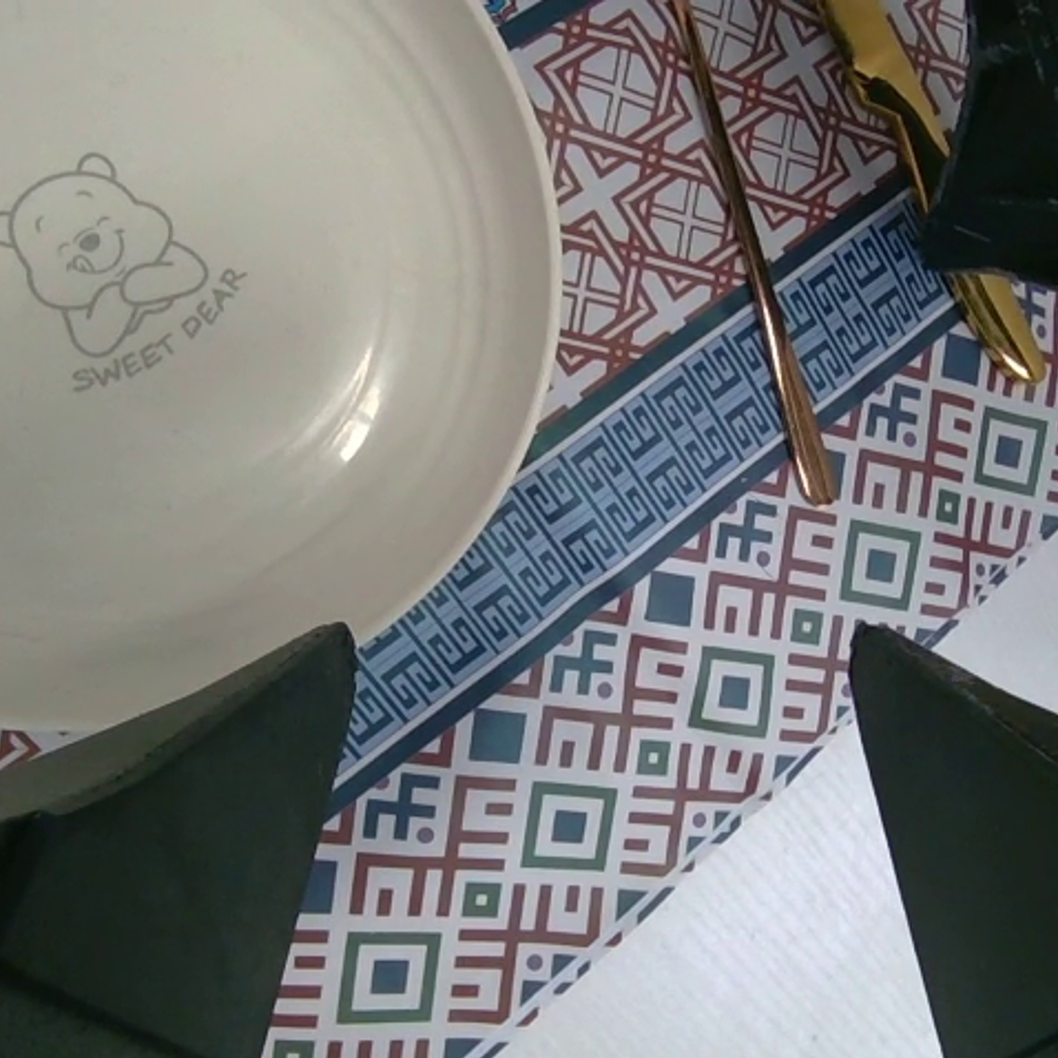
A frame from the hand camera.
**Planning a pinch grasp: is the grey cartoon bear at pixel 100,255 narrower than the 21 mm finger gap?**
no

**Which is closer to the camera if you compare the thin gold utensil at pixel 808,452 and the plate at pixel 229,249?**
the plate

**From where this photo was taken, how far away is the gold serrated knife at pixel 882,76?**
256 mm

